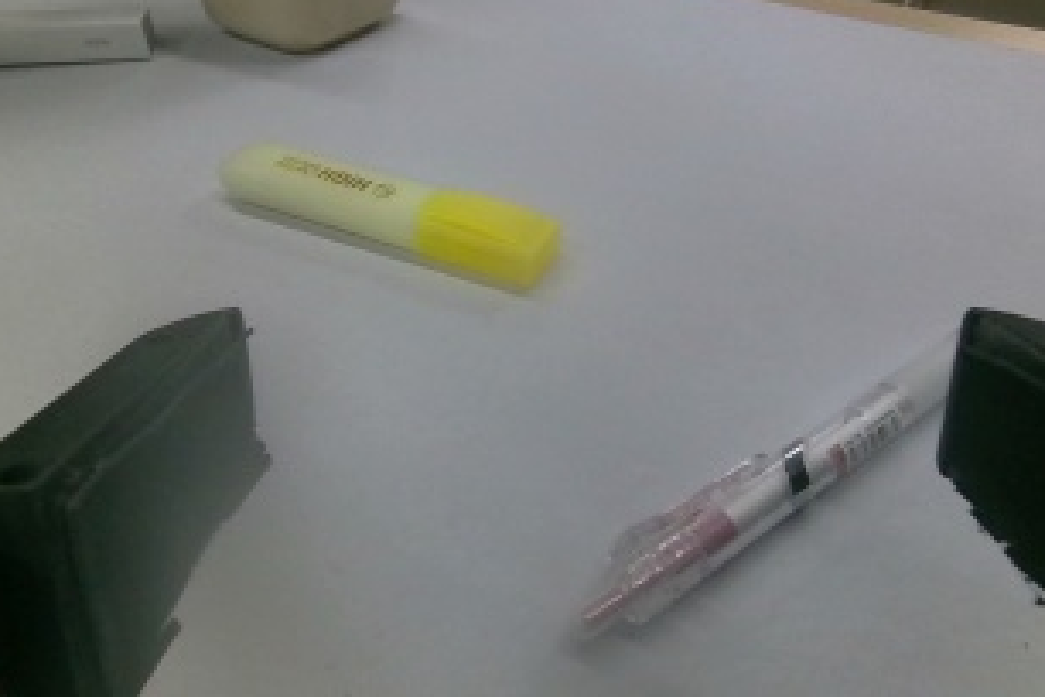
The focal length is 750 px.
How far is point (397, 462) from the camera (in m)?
0.173
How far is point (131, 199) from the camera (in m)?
0.260
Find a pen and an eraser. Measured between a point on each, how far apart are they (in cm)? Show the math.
Pen: pixel (773, 483), depth ≈ 15.9 cm
Eraser: pixel (42, 35), depth ≈ 34.0 cm
Difference in the image plane ≈ 31.9 cm
Depth difference = 34.0 - 15.9 = 18.1 cm
Straight-line distance = √(difference in the image plane² + depth difference²) = √(31.9² + 18.1²) = 36.7 cm
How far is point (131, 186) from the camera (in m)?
0.267
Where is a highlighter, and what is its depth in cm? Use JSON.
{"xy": [387, 216], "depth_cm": 23.1}
